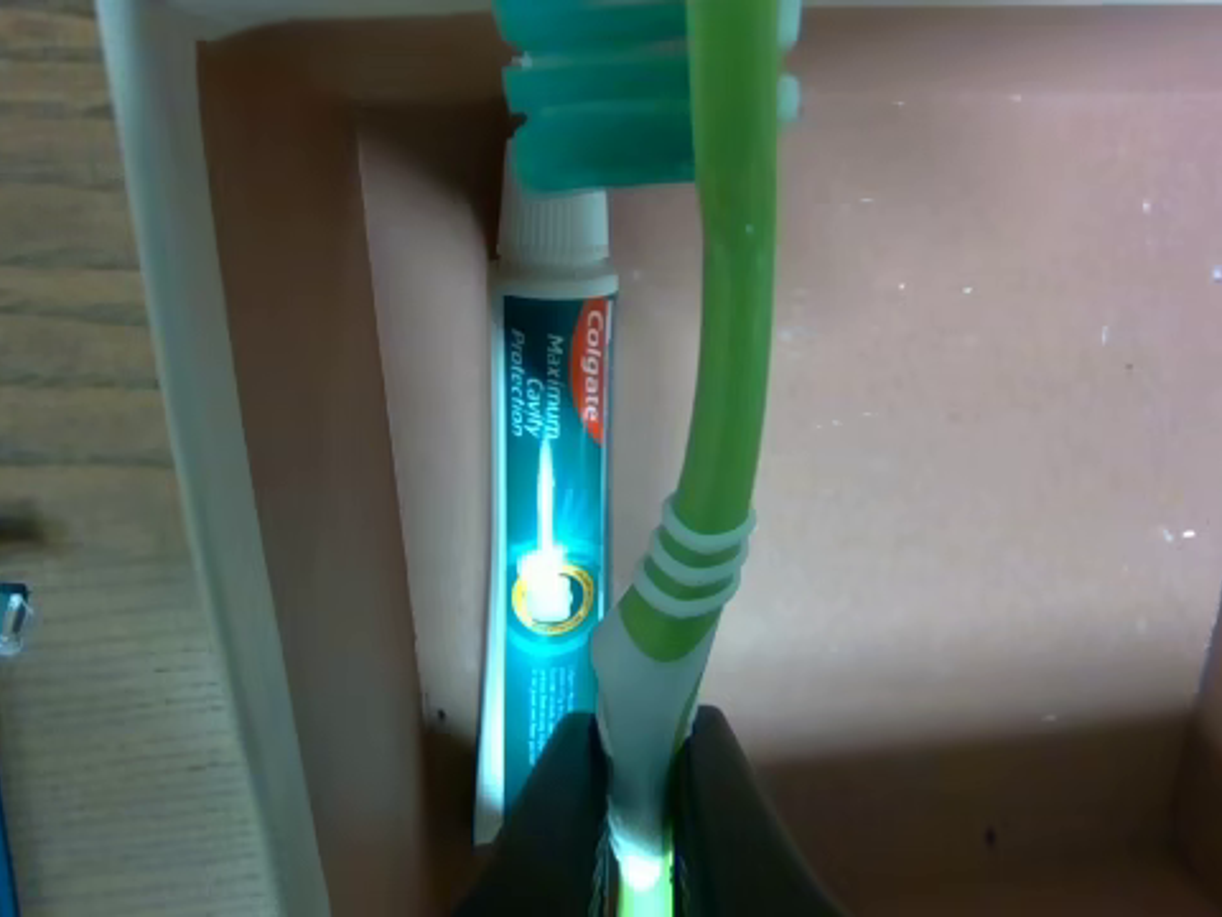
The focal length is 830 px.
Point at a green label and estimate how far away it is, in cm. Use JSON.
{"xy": [553, 332], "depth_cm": 12.7}
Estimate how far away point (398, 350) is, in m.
0.15
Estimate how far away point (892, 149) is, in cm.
14.7
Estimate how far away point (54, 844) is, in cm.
17.4
